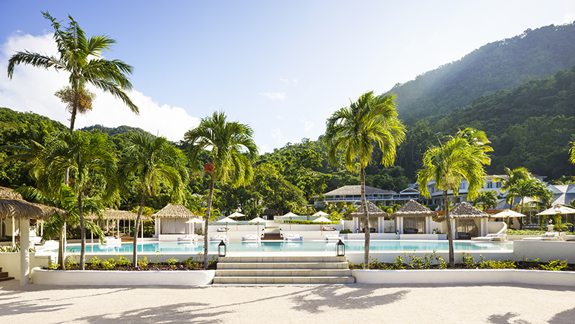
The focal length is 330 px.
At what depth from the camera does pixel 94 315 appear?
6.77m

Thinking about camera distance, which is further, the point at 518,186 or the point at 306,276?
the point at 518,186

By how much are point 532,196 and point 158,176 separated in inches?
1234

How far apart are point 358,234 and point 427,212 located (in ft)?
19.7

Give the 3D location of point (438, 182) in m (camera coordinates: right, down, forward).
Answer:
(5.05, 0.69, 11.08)

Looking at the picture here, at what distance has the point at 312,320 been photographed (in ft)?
21.2

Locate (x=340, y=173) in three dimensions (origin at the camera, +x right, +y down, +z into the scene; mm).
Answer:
(10320, 2176, 64562)

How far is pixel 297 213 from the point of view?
42.2m

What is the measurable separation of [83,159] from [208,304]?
581 centimetres

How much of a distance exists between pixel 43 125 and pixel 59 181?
338 inches

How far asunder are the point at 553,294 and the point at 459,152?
14.5 feet

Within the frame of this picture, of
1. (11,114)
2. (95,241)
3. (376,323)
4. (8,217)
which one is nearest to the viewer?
(376,323)

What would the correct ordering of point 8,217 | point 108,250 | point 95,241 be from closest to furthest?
point 8,217 → point 108,250 → point 95,241

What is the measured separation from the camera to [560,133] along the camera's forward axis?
49.2 meters

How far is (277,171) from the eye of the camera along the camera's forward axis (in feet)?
153

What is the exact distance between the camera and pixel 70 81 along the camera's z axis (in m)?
10.4

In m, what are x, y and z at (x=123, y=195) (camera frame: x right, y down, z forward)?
(-5.32, 1.09, 10.76)

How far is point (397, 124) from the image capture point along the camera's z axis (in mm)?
10078

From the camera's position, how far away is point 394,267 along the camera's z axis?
34.4 feet

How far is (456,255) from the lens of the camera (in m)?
11.6

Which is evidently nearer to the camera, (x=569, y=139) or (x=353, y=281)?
(x=353, y=281)

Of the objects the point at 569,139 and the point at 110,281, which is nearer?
the point at 110,281

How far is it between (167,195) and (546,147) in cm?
5287
